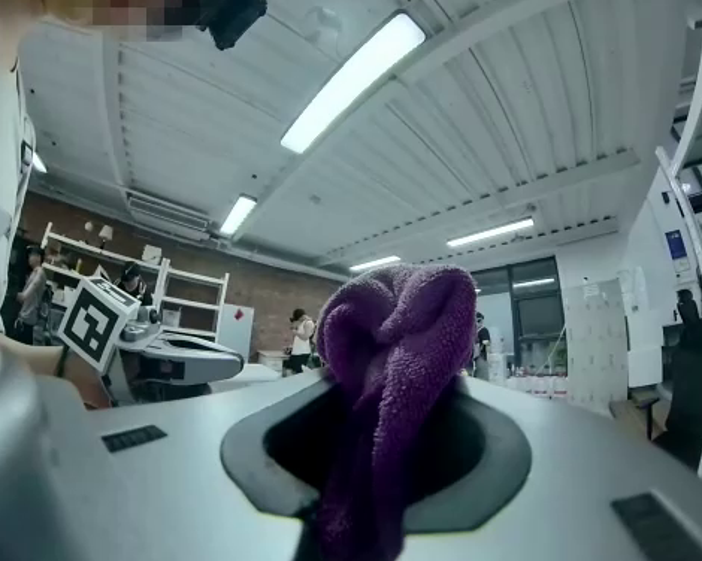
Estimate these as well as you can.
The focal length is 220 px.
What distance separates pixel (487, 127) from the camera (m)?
1.45
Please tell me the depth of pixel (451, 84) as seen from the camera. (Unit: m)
1.16
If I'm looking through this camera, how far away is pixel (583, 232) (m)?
2.62
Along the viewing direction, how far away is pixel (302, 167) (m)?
1.89
